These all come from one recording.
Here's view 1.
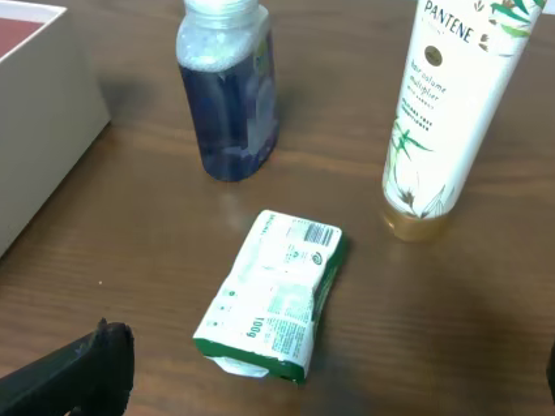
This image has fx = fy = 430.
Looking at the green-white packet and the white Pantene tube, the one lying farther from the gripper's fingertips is the white Pantene tube.
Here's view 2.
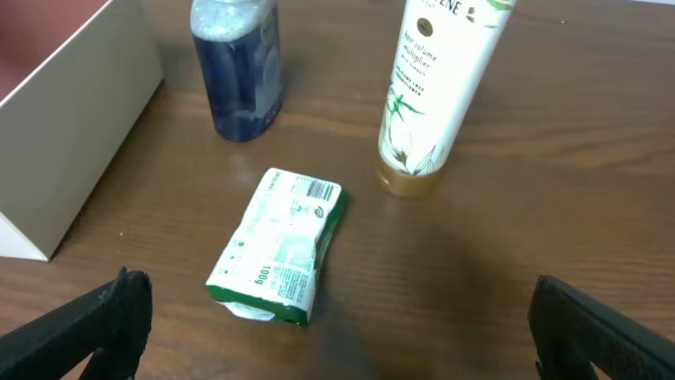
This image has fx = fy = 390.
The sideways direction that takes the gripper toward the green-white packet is left.
